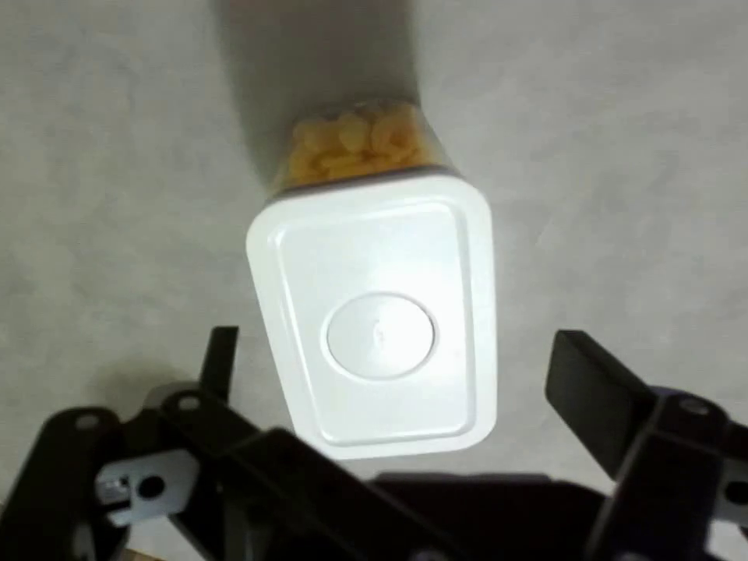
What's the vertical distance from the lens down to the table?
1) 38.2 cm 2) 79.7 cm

1

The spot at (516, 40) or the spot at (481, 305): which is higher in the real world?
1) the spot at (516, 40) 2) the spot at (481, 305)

2

